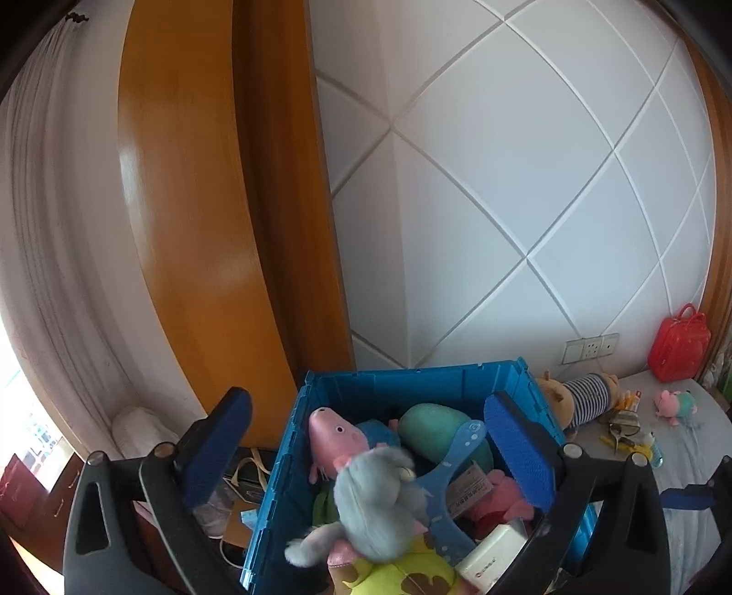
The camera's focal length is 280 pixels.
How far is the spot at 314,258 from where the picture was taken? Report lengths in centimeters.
49.5 centimeters

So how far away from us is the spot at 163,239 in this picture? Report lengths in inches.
16.9 inches

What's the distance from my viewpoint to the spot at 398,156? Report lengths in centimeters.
50.1 centimeters

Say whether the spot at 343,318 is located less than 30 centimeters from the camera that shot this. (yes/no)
no

